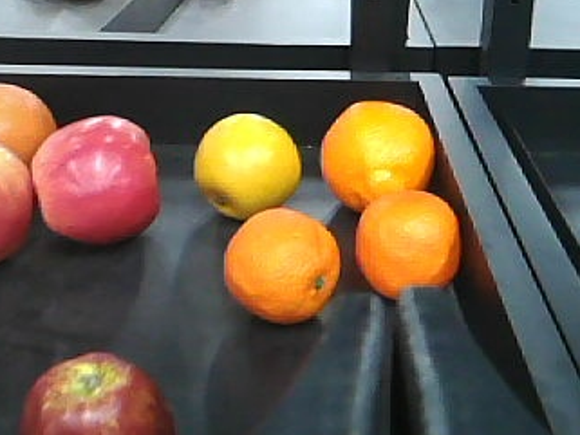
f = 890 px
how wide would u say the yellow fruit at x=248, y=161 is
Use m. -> Approximately 0.080 m
